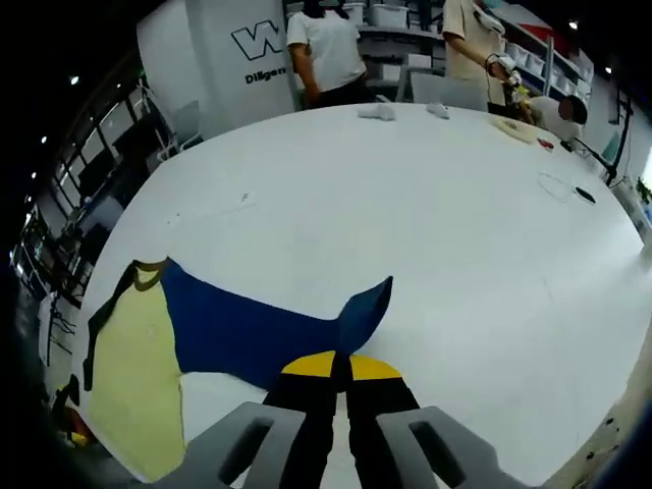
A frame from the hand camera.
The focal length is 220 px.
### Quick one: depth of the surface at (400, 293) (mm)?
Somewhere near 244 mm.

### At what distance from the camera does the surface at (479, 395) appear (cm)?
15.6 cm from the camera.

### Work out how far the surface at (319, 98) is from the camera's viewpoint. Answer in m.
Roughly 0.984 m.

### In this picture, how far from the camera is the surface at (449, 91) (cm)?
68.9 cm or so.

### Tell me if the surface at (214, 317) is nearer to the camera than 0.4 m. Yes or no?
yes

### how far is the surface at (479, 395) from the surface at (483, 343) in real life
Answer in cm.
I get 6.2 cm.

